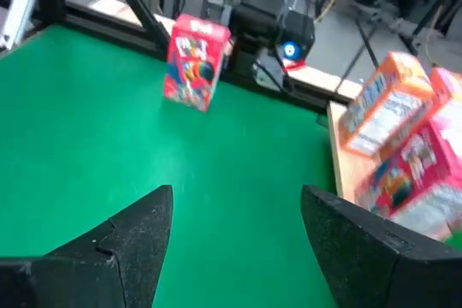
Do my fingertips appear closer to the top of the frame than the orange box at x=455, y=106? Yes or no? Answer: no
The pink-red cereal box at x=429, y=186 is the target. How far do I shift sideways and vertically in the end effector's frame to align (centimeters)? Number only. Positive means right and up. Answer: (16.4, -5.1)
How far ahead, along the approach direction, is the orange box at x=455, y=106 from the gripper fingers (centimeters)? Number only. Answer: 21.4
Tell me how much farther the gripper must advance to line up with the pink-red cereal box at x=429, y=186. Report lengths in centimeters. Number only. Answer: 10.8
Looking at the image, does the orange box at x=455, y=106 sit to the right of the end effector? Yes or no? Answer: yes
